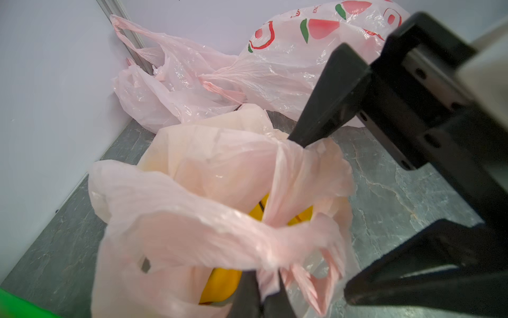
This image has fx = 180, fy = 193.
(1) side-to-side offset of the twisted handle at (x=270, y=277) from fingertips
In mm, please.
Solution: 6 mm right
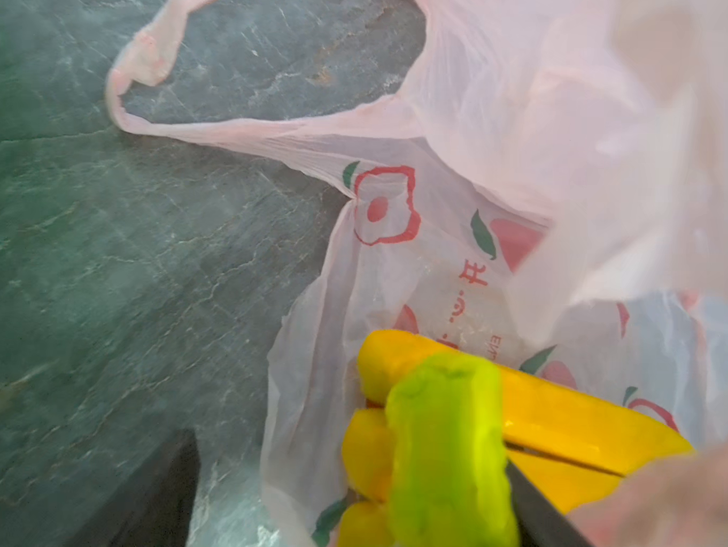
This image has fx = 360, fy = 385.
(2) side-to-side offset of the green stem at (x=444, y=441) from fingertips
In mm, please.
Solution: 25 mm right
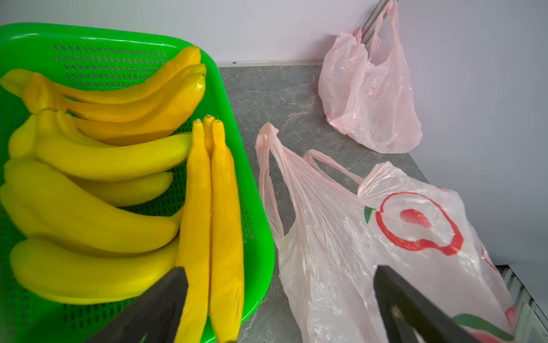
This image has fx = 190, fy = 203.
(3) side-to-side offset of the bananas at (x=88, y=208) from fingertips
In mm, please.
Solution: 173 mm left
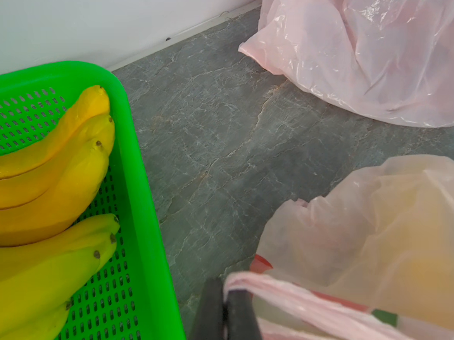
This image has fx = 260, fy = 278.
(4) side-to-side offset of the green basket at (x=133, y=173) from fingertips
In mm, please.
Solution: 66 mm left
